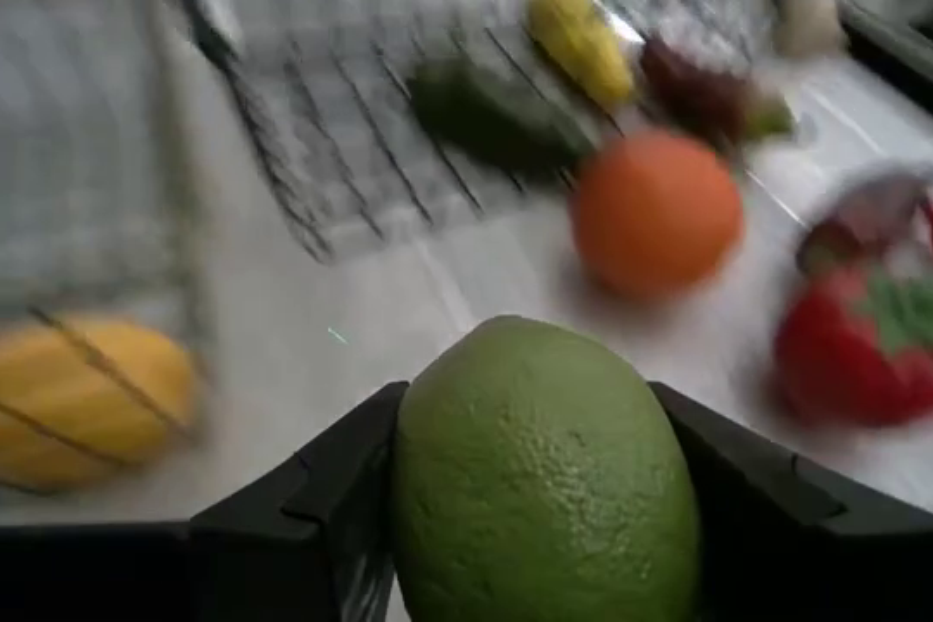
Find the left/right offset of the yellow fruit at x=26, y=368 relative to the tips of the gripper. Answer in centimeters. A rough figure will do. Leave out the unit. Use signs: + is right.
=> -16
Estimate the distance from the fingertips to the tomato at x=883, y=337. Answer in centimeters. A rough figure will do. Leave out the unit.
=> 17
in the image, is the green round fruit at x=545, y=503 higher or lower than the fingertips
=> lower
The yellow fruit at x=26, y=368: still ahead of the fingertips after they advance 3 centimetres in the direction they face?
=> yes
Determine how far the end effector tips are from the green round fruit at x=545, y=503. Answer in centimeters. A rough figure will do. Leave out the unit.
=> 4
